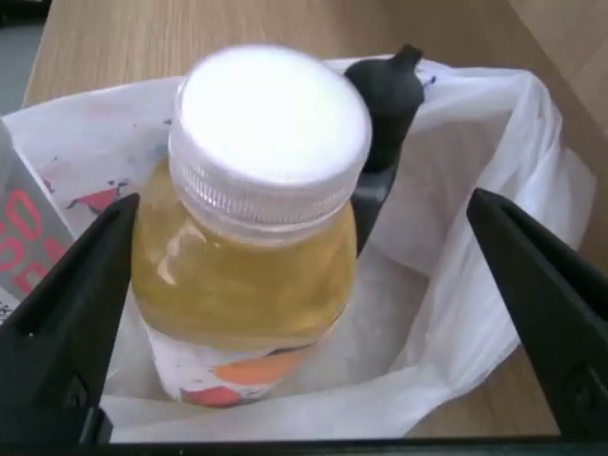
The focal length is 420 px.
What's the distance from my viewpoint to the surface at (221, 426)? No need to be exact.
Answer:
18 centimeters
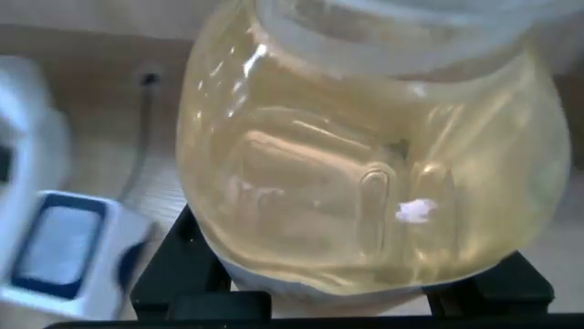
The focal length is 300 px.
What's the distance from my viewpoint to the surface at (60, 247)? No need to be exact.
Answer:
31 centimeters
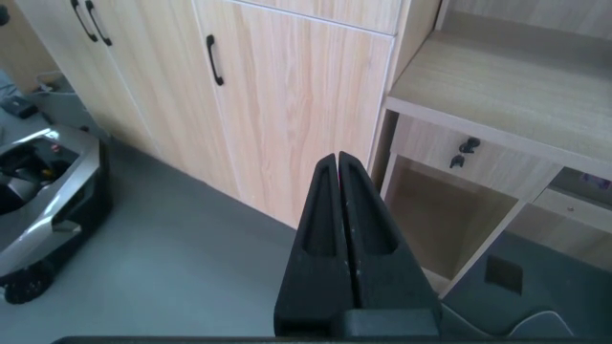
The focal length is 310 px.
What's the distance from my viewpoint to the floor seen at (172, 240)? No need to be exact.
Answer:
95 centimeters
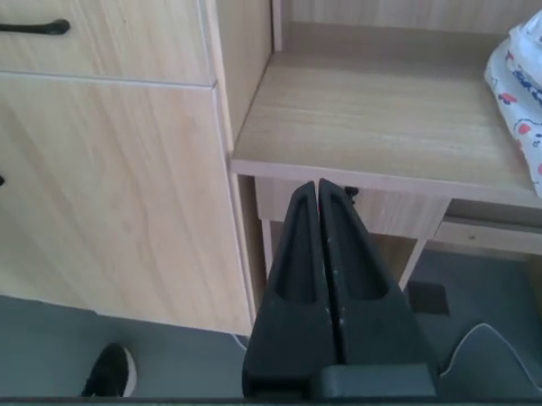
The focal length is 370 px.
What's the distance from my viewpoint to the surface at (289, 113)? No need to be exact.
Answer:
54 centimeters
